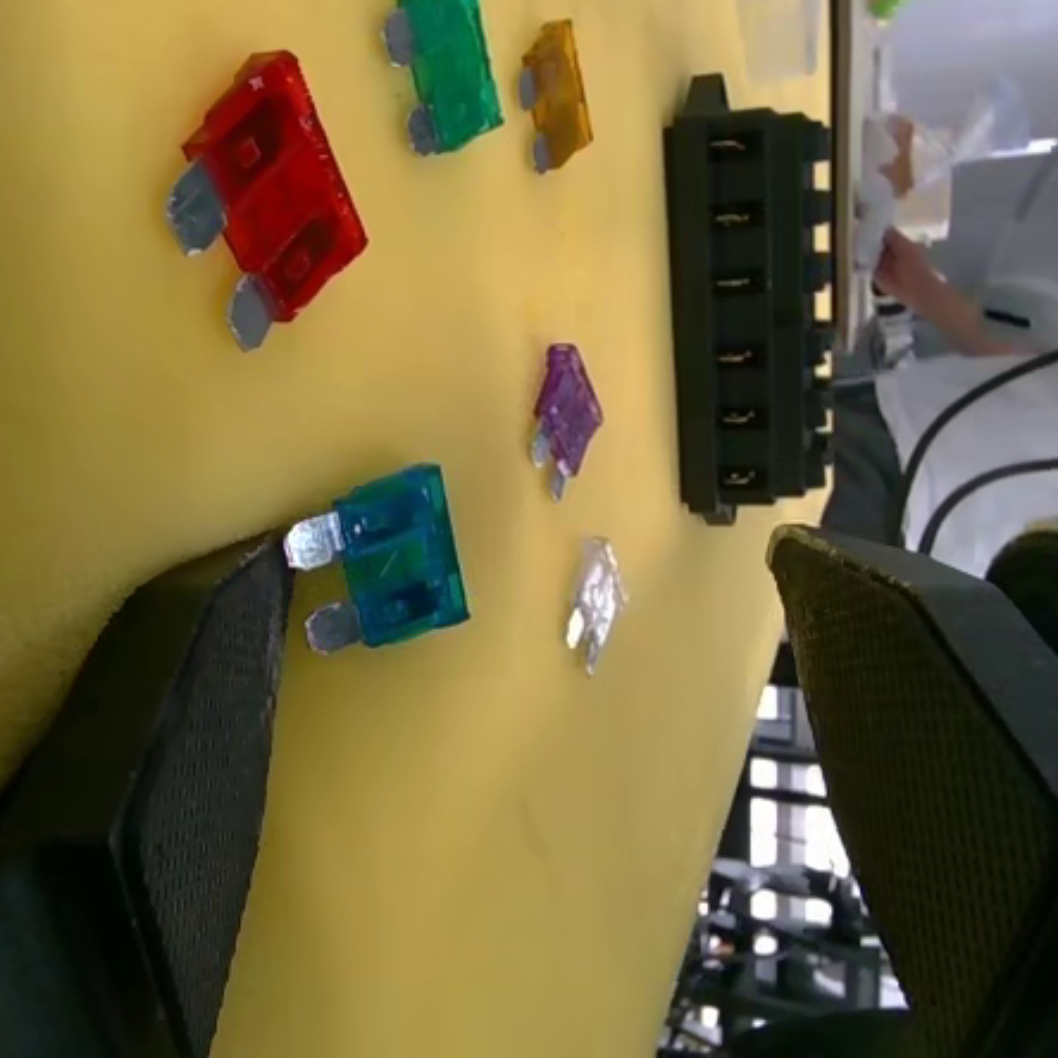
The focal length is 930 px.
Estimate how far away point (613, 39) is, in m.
0.185
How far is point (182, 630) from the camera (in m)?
0.071
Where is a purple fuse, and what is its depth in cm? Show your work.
Pixel: (570, 415)
Opposite edges: (551, 490), (581, 355)
Size in pixels = √((581 − 551)² + (490 − 355)²) = 138 px
Physical size ≈ 2.3 cm
Distance from the camera = focal length × physical size / size in pixels = 930 × 2.3 / 138 = 15.5 cm
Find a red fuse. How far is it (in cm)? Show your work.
Pixel: (263, 187)
Opposite edges: (217, 101), (299, 309)
Size in pixels = √((299 − 217)² + (309 − 101)²) = 224 px
Physical size ≈ 2.0 cm
Distance from the camera = focal length × physical size / size in pixels = 930 × 2.0 / 224 = 8.3 cm
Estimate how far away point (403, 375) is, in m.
0.114
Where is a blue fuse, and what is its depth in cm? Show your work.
Pixel: (384, 532)
Opposite edges: (356, 488), (397, 643)
Size in pixels = √((397 − 356)² + (643 − 488)²) = 160 px
Physical size ≈ 1.7 cm
Distance from the camera = focal length × physical size / size in pixels = 930 × 1.7 / 160 = 9.9 cm
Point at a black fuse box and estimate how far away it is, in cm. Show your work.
Pixel: (751, 206)
Opposite edges: (744, 111), (759, 504)
Size in pixels = √((759 − 744)² + (504 − 111)²) = 393 px
Physical size ≈ 9.7 cm
Distance from the camera = focal length × physical size / size in pixels = 930 × 9.7 / 393 = 23.0 cm
